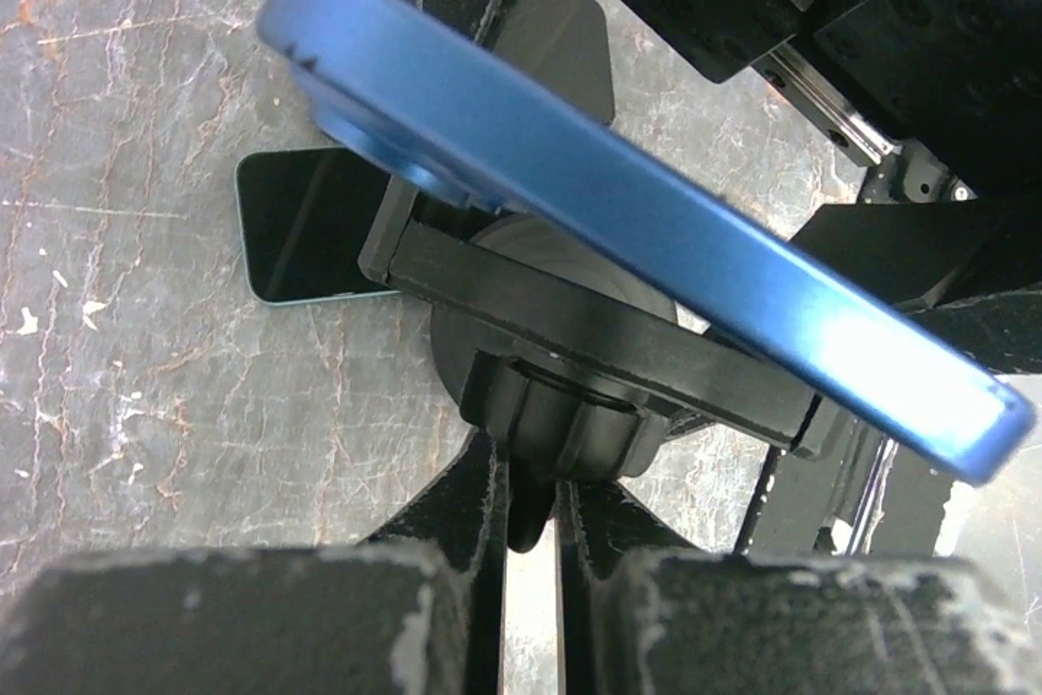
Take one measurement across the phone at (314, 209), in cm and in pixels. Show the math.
Physical size ≈ 6.9 cm
Endpoints: (311, 150), (321, 299)
Size in pixels = √((321 - 311)² + (299 - 150)²) = 149 px
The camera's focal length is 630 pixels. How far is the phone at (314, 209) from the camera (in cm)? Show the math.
Depth = focal length × physical size / size in pixels = 630 × 6.9 / 149 = 29.2 cm
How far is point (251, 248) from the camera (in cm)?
28.2
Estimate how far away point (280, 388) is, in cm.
28.7
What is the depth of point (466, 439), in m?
0.31
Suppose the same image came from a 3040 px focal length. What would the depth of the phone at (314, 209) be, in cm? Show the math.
Depth = focal length × physical size / size in pixels = 3040 × 6.9 / 149 = 140.8 cm
